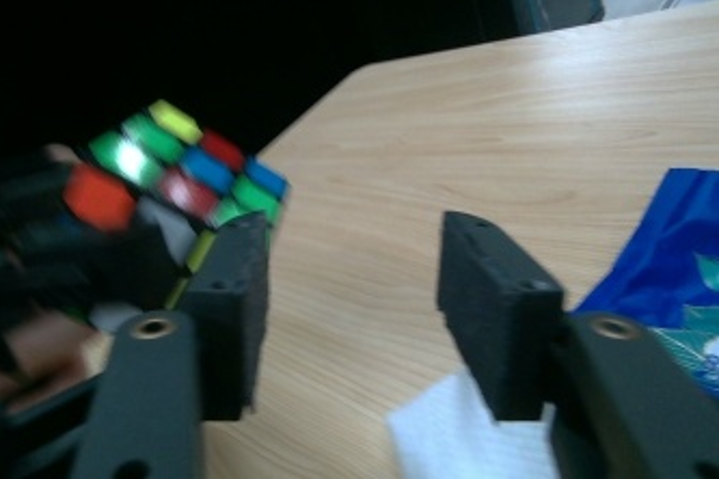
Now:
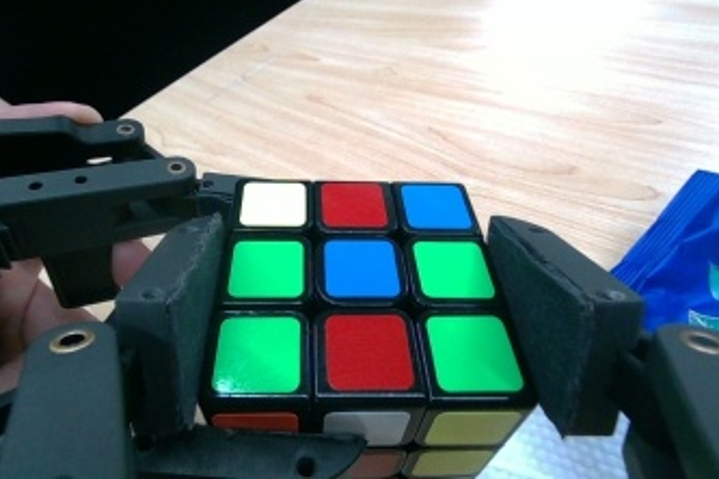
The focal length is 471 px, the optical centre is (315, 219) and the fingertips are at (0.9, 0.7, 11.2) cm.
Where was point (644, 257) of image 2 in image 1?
[629, 261]
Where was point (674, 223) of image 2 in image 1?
[656, 222]
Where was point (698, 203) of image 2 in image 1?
[674, 199]
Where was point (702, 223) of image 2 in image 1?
[678, 217]
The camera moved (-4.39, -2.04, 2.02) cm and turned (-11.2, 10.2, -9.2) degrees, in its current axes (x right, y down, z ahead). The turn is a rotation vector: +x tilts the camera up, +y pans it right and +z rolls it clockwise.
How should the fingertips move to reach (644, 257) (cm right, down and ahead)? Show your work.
Match in image 1: (629, 261)
Lens distortion: small
Without the rotation = (629, 261) rotated by (11.2, -10.2, 9.2) degrees = (516, 208)
Shift in x = 516 - 644 = -128 px
Pixels from centre = 516 - 315 = 201 px
Depth = (focal length * move right - pixels from centre * move ahead) / shift = (471 * (-4.39) - 201 * 2.02) / (-128) = (-2067.69 - 406.02) / (-128) = -2473.71 / (-128) = 19.3 cm
Right of the camera: about 13.6 cm
Down from the camera: about 1.6 cm
Offset = (right, down, depth) - fingertips = (13.6, 1.6, 19.3) - (0.9, 0.7, 11.2) = (12.7, 0.9, 8.1) cm
Between the fingers? no
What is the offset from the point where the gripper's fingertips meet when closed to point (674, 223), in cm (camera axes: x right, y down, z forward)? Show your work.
Match in image 1: (656, 222)
Lens distortion: small
Without the rotation = (656, 222) rotated by (11.2, -10.2, 9.2) degrees = (546, 177)
Shift in x = 546 - 674 = -128 px
Pixels from centre = 546 - 315 = 231 px
Depth = (focal length * move right - pixels from centre * move ahead) / shift = (471 * (-4.39) - 231 * 2.02) / (-128) = (-2067.69 - 466.62) / (-128) = -2534.31 / (-128) = 19.8 cm
Right of the camera: about 15.3 cm
Down from the camera: about 0.2 cm
Offset = (right, down, depth) - fingertips = (15.3, 0.2, 19.8) - (0.9, 0.7, 11.2) = (14.4, -0.5, 8.6) cm
Between the fingers? no
